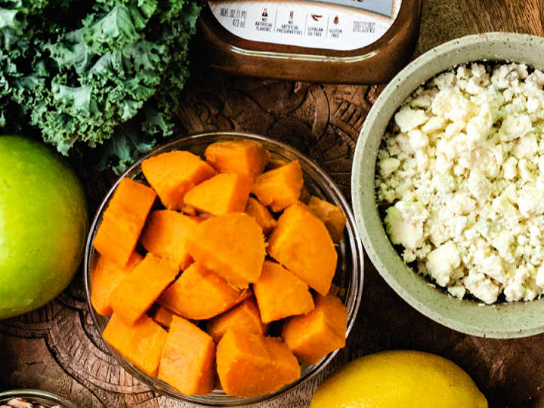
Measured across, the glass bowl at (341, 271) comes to 0.123 metres.
